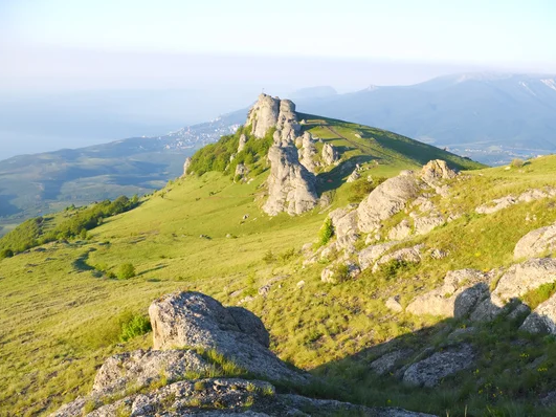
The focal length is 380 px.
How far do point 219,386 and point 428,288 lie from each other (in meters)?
17.6

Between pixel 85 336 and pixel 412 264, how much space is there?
3322cm

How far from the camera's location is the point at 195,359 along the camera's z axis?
467 inches

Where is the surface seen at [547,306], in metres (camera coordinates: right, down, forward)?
(10.47, 3.81, 14.67)

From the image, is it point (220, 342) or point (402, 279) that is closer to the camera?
point (220, 342)

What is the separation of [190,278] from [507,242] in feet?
170

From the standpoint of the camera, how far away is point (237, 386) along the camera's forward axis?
1034cm

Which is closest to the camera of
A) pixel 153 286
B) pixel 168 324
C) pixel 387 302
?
pixel 168 324

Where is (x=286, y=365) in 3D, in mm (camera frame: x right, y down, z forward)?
(337, 6189, 15064)

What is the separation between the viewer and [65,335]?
134 feet

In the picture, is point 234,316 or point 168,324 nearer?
point 168,324

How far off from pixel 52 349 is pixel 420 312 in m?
35.2

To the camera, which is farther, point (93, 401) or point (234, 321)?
point (234, 321)

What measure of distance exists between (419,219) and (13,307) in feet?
205

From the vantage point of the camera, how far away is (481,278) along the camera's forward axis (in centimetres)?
2075

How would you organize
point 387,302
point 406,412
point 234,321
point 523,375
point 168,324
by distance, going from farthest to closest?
1. point 387,302
2. point 234,321
3. point 168,324
4. point 523,375
5. point 406,412

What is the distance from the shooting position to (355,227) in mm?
38258

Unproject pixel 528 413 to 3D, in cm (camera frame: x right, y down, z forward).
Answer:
(642, 526, 969)

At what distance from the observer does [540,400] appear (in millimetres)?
10842

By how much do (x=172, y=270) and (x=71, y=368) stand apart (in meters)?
42.8

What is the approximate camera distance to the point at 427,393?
555 inches

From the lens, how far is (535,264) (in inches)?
664

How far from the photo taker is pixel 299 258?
145 feet
